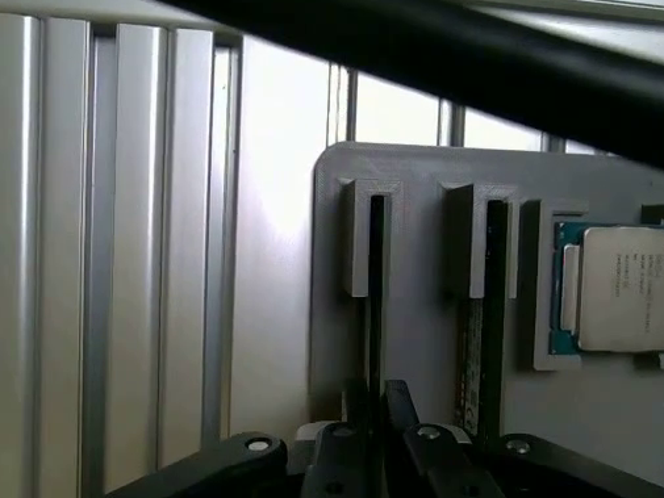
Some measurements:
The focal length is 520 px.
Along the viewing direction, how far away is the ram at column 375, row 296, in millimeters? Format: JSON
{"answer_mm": 162}
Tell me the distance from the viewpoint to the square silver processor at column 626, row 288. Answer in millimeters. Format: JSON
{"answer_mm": 172}
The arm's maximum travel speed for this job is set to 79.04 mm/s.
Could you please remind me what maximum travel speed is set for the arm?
79.04 mm/s
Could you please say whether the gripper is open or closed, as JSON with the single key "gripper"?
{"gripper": "closed"}
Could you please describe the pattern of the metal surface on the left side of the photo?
It has long, straight parallel ridges and grooves running up and down the photo.
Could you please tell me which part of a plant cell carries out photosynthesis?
The chloroplast
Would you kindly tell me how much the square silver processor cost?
I can't tell from the photo.
